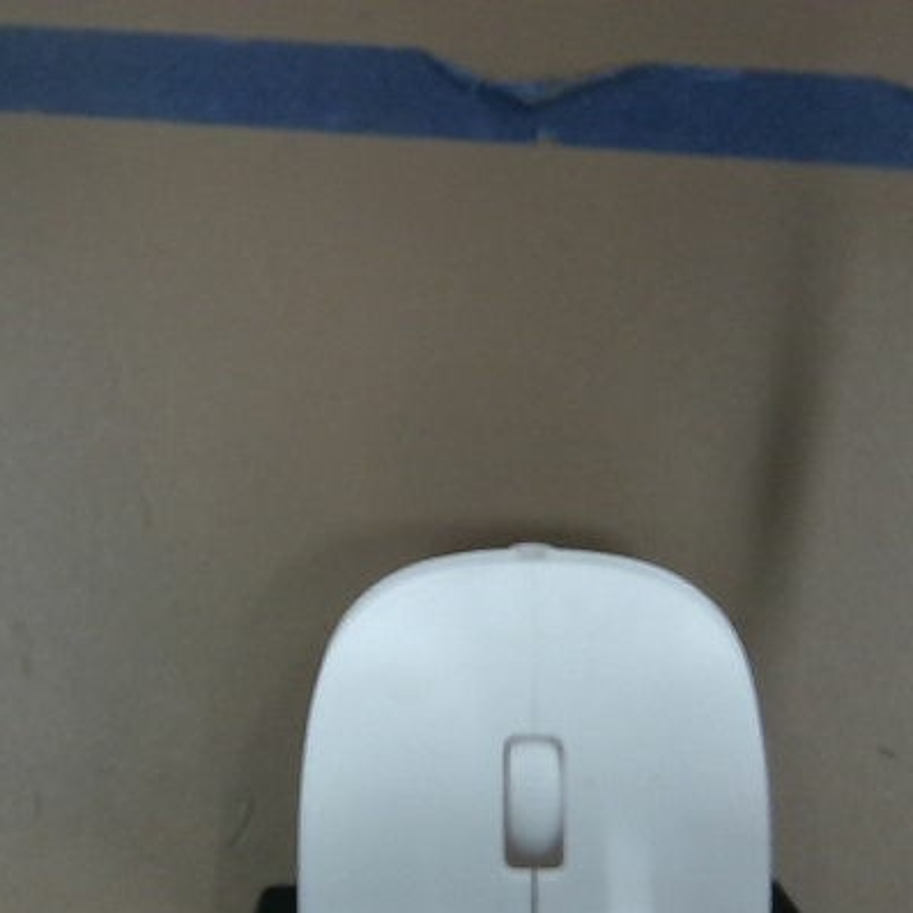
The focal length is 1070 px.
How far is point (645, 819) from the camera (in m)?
0.128
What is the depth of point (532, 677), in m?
0.128
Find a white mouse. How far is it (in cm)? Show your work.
Location: (527, 806)
Opposite edges: (302, 824), (766, 824)
Apparent size = 766 − 302 = 464 px
Actual size ≈ 5.6 cm
Distance = focal length × actual size ÷ apparent size = 1070 × 5.6 ÷ 464 = 12.9 cm
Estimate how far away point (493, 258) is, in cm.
13.3
